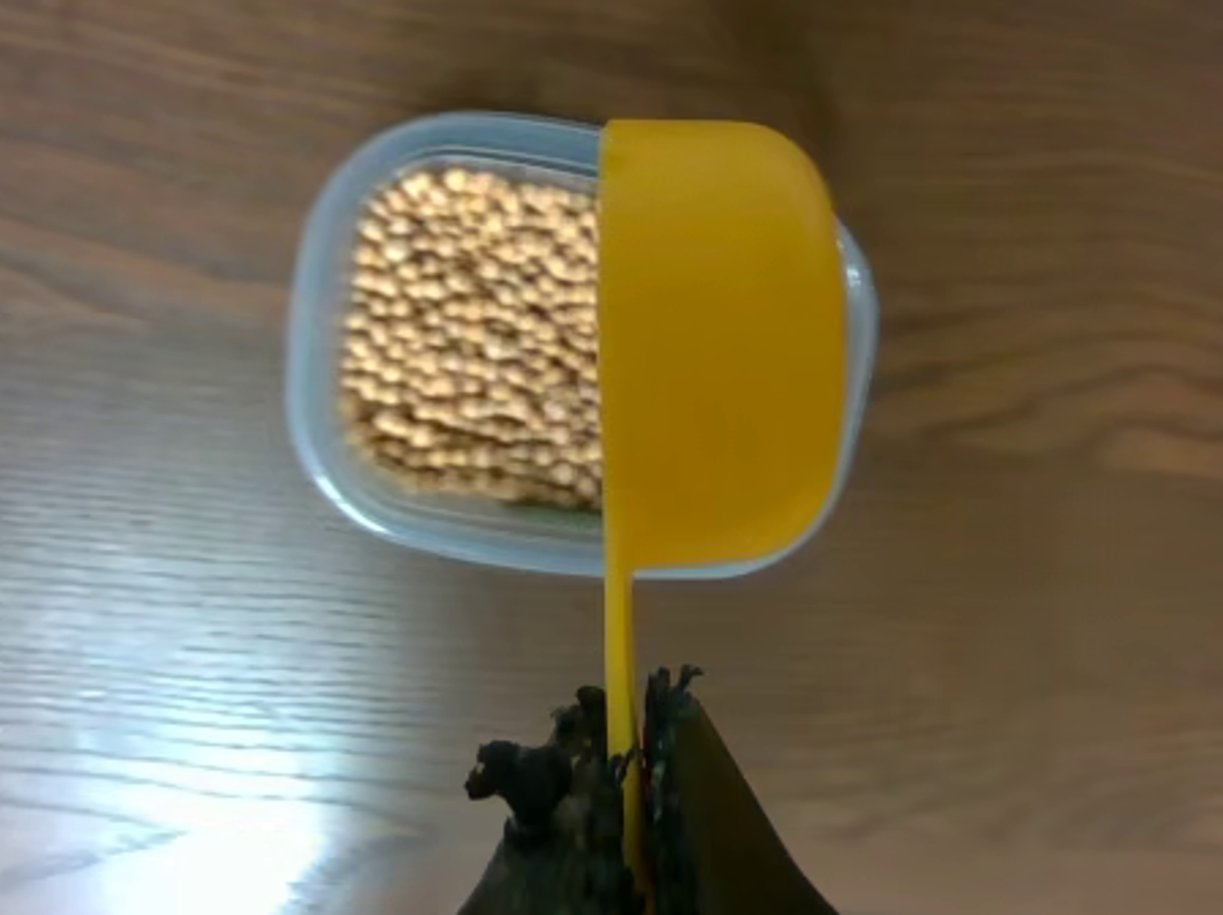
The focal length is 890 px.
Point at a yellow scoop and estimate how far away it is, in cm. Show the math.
Position in the image: (717, 221)
Endpoints: (603, 435), (837, 435)
Span in pixels = 837 - 603 = 234 px
Real span ~ 2.7 cm
Distance = focal length * real span / span in pixels = 890 * 2.7 / 234 = 10.3 cm
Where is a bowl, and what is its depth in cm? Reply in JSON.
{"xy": [537, 151], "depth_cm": 23.4}
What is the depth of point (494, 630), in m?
0.33
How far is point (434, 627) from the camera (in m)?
0.33
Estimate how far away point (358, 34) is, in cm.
27.9
